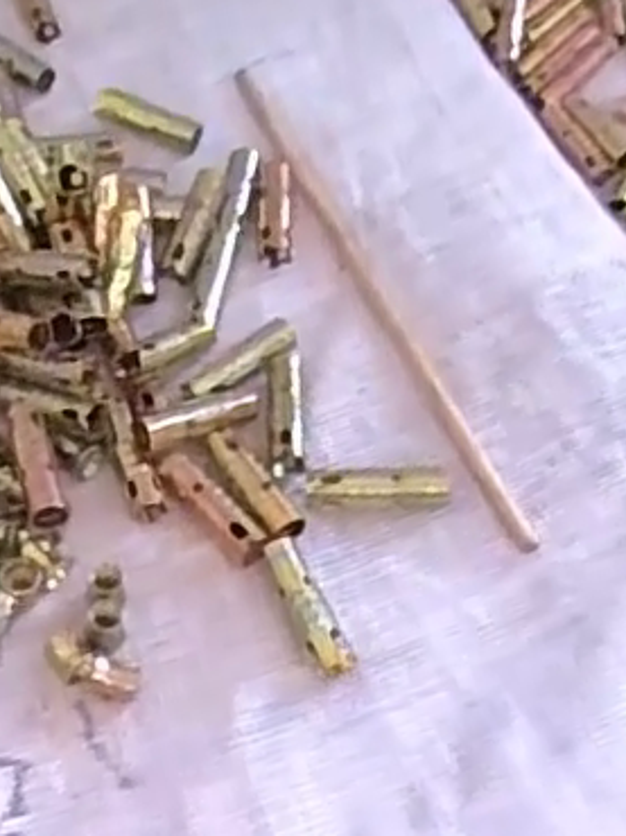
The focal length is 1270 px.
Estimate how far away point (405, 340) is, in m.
0.416
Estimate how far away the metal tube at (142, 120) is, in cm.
46.1
